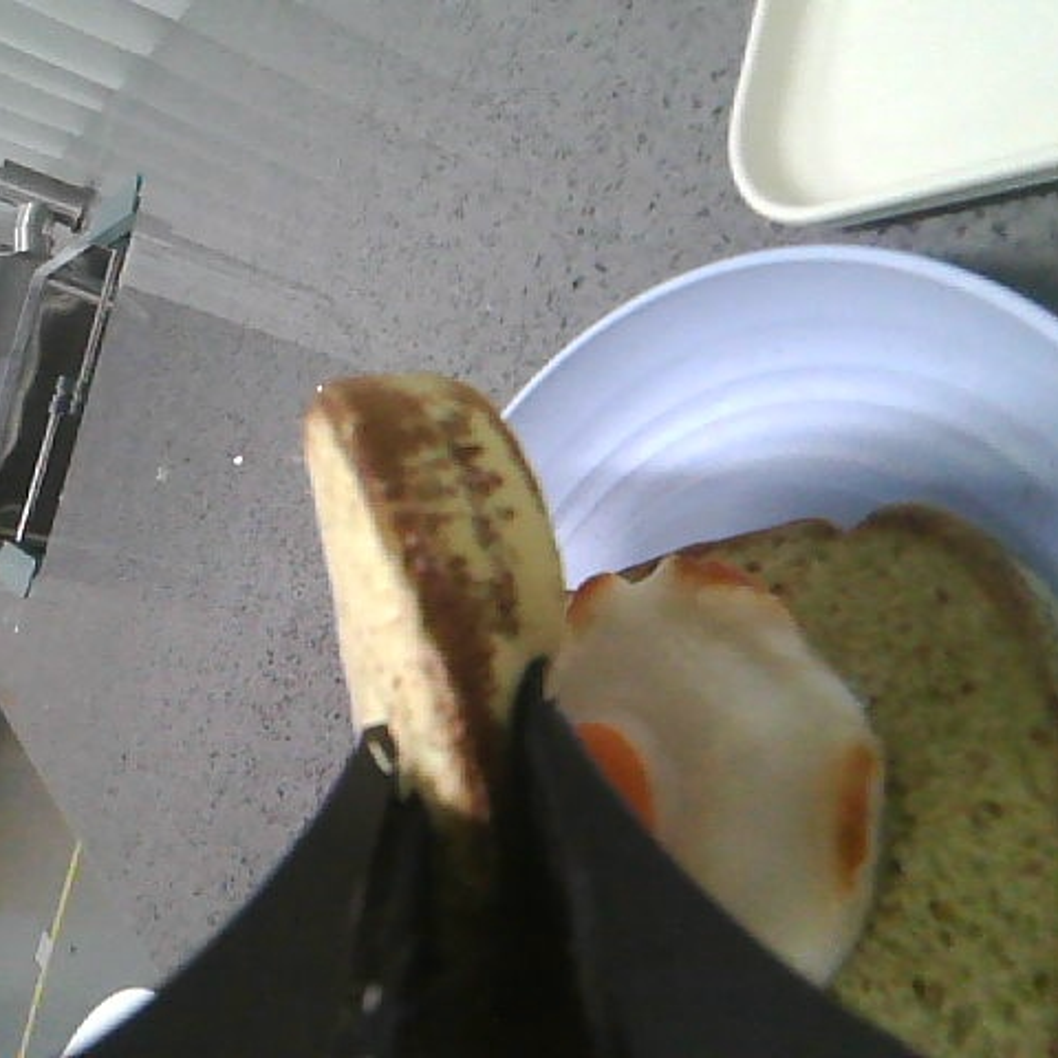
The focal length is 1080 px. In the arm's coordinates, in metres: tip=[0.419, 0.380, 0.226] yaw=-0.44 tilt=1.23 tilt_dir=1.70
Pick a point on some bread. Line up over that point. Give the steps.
Bread: pixel (975, 959)
Spot straight below the gripper: (937, 885)
Error right in the image ~ 0.001 m
Error up in the image ~ -0.009 m
Image right, in the arm's axes = (cos(yaw), sin(yaw)) = (cos(-0.44), sin(-0.44)) = (0.905, -0.426)
Image up, in the arm's axes = (-sin(yaw), cos(yaw)) = (0.426, 0.905)
Move = error right * image right + error up * image up = 0.001 * (0.905, -0.426) + (-0.009) * (0.426, 0.905) = (-0.003, -0.009) m
Target = tip + move = (0.419, 0.380) + (-0.003, -0.009) = (0.416, 0.371) m
Length of the move = sqrt((-0.003)**2 + (-0.009)**2) = 0.009 m
Lined up before the move (within 0.02 m)? 0.009 < 0.02, so yes
